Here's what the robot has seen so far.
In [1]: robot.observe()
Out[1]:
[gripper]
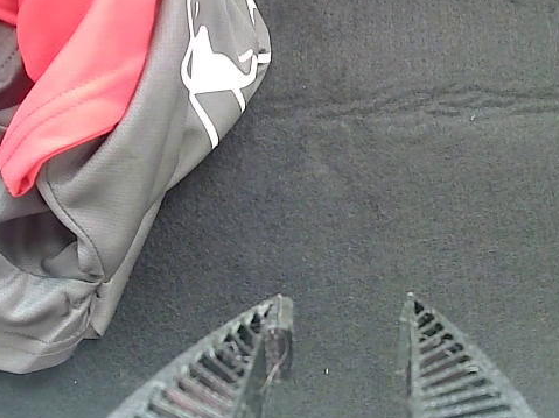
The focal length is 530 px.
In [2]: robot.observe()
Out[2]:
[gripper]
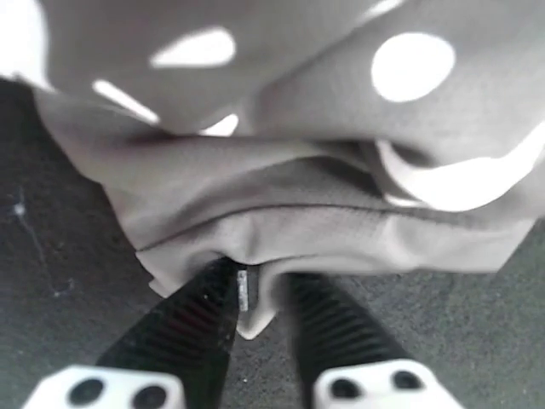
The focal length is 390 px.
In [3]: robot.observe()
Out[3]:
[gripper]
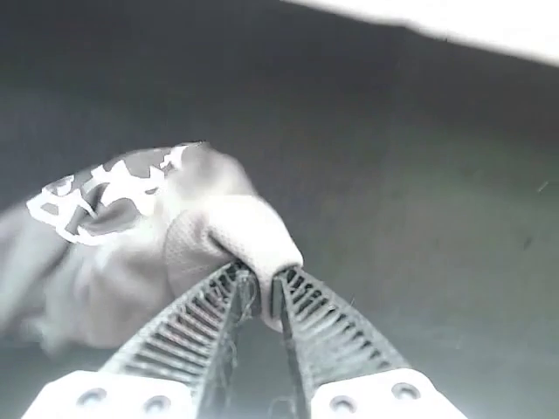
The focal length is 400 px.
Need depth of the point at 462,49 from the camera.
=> Roughly 43.0 centimetres
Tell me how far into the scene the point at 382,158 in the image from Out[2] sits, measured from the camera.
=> Roughly 9.3 centimetres
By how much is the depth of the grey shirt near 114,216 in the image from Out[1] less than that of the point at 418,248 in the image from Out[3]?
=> 14.0 centimetres
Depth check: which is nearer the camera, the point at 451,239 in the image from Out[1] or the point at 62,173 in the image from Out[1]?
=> The point at 62,173 in the image from Out[1]
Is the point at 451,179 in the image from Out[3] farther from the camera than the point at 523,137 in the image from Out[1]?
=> Yes
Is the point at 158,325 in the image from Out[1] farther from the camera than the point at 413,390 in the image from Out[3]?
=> Yes
